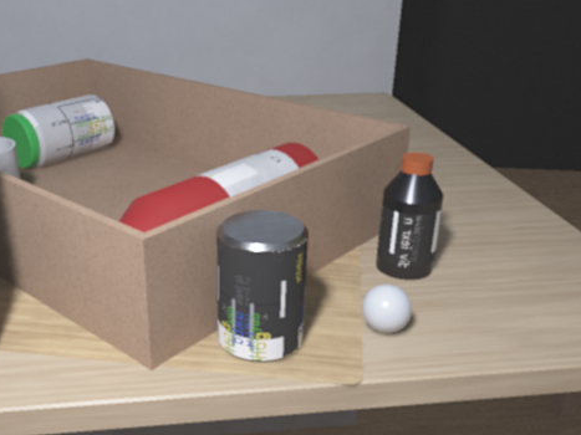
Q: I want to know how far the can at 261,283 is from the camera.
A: roughly 20.5 in
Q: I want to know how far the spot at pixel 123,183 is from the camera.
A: roughly 36.0 in
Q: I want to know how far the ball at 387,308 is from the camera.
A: roughly 23.0 in
